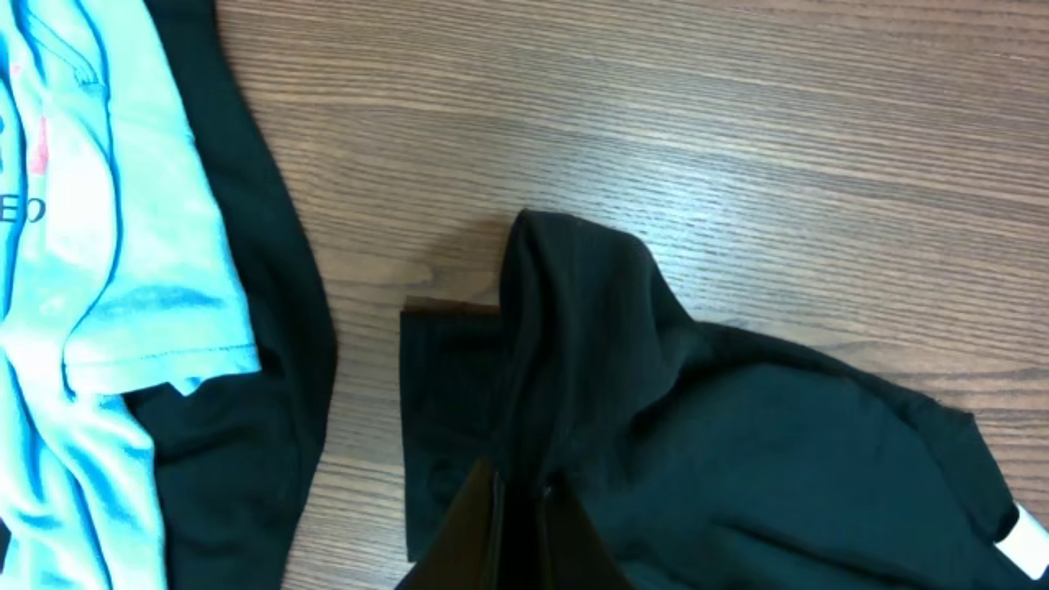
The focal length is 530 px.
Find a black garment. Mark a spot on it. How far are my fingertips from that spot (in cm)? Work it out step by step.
Where the fingertips would meet: at (521, 484), depth ≈ 9.5 cm
Black garment: at (771, 472), depth ≈ 30.0 cm
Forward = object depth - fingertip depth = 30.0 - 9.5 = 20.5 cm
Right of the fingertips ≈ 14.0 cm
Down from the fingertips ≈ 6.6 cm
Straight-line distance = sqrt(forward^2 + right^2 + down^2) = sqrt(20.5^2 + 14.0^2 + 6.6^2) = 25.7 cm
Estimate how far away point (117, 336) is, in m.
0.263
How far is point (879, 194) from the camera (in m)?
0.307
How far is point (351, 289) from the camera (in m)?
0.313
